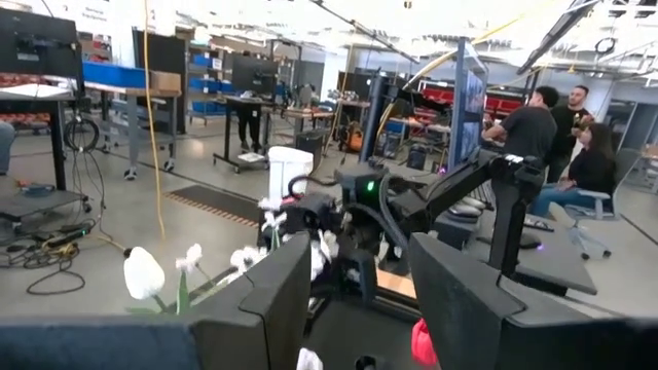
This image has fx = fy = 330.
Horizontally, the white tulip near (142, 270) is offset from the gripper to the left.
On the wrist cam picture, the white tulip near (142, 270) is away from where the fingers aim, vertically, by 123 mm down.
